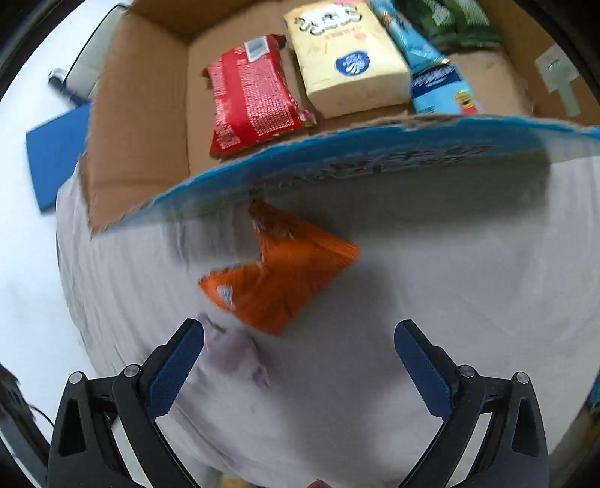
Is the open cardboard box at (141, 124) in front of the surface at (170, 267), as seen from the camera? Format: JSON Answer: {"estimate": true}
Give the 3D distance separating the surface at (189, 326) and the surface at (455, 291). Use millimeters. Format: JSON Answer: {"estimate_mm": 178}
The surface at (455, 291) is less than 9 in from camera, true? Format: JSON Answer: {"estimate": true}
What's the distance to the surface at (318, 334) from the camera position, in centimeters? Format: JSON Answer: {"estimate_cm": 18.8}
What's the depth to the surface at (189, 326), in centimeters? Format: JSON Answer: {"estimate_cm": 9.2}
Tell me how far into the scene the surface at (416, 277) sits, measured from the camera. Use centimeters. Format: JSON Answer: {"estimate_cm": 15.6}
